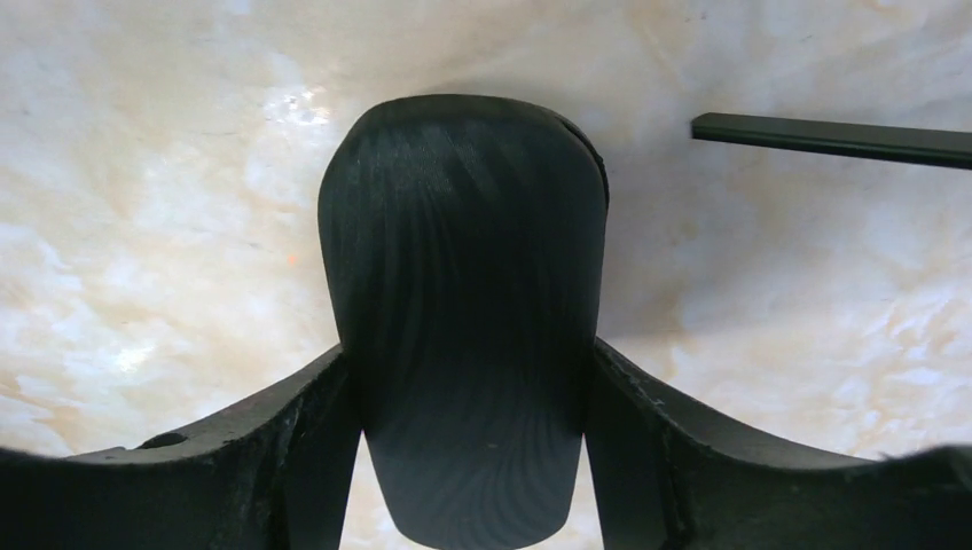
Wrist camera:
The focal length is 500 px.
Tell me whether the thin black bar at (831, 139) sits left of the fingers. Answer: No.
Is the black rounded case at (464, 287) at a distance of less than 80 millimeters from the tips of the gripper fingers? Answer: Yes.
